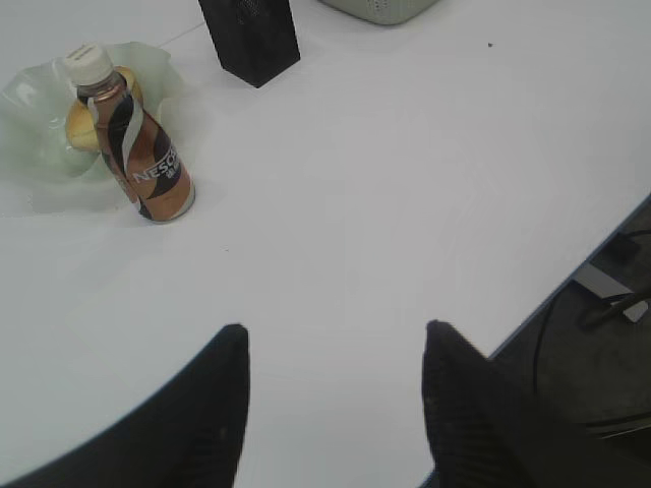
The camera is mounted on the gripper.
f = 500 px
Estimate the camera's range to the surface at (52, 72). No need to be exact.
574 millimetres
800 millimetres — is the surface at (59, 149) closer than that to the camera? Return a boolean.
True
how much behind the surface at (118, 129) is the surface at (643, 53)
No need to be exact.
145 millimetres
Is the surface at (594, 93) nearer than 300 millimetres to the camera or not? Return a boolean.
False
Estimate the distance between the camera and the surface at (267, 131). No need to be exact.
541 millimetres
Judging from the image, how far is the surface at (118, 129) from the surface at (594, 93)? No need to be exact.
454 millimetres
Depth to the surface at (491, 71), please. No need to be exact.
554 millimetres
